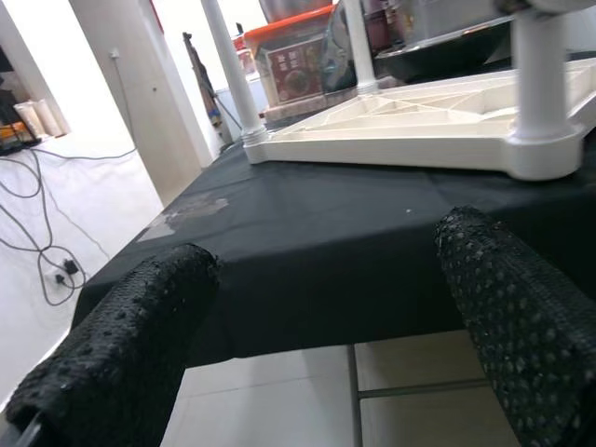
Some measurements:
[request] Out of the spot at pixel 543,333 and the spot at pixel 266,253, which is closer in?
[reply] spot at pixel 543,333
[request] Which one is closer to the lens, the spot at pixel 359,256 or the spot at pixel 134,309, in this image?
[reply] spot at pixel 134,309
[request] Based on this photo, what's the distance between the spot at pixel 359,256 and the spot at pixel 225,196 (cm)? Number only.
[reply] 29.7
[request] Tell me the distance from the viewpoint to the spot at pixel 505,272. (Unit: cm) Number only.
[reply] 7.2
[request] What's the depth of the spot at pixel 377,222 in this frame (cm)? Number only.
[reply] 34.8
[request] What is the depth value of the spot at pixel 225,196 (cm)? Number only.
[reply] 56.9
